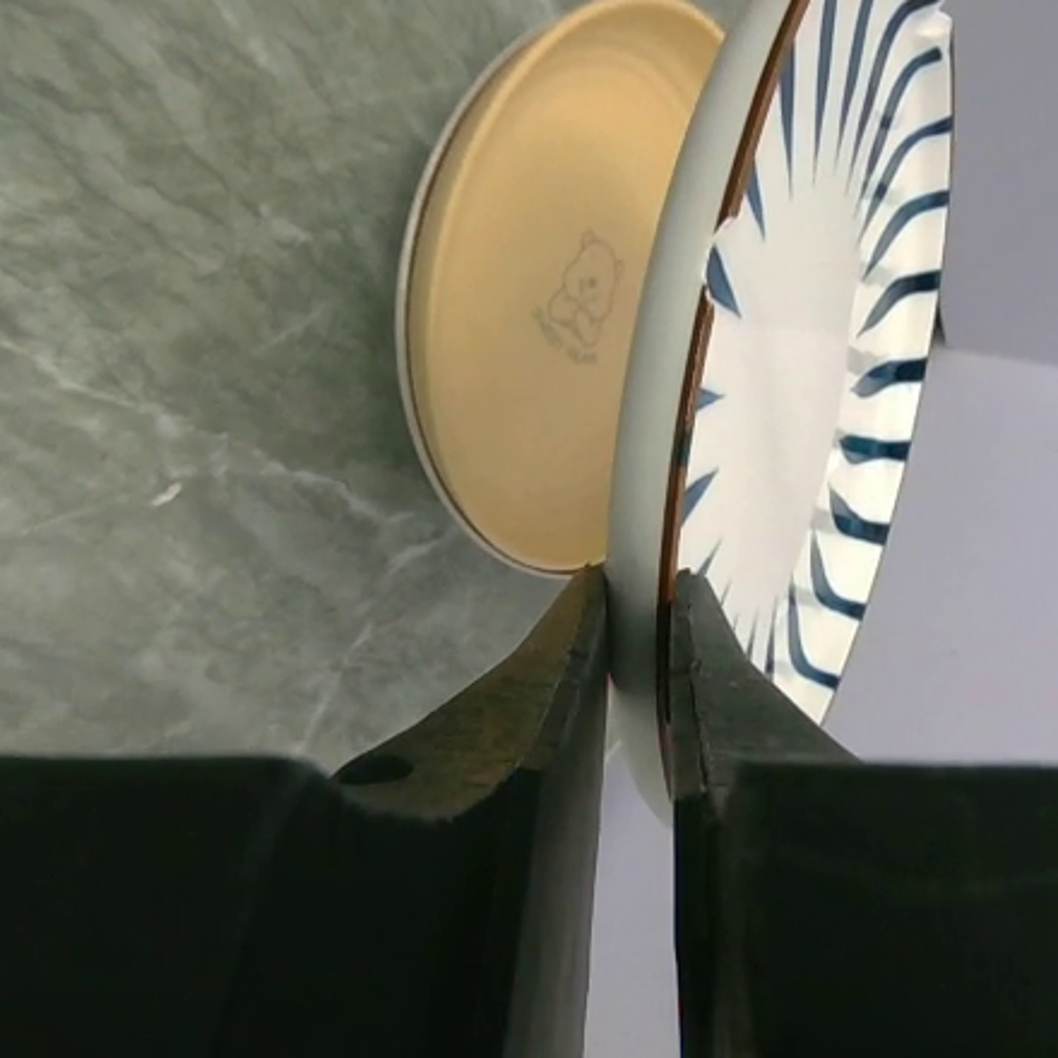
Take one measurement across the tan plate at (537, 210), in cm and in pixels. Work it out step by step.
Actual size ≈ 16.3 cm
Opposite edges: (473, 535), (594, 0)
Apparent size = sqrt((594 - 473)^2 + (535 - 0)^2) = 549 px
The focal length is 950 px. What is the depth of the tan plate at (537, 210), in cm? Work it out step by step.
Depth = focal length * actual size / apparent size = 950 * 16.3 / 549 = 28.2 cm
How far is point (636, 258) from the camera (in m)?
0.36
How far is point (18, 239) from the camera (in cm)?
22.7
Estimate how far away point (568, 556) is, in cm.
33.8
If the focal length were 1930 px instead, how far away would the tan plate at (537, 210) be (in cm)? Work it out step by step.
Depth = focal length * actual size / apparent size = 1930 * 16.3 / 549 = 57.3 cm
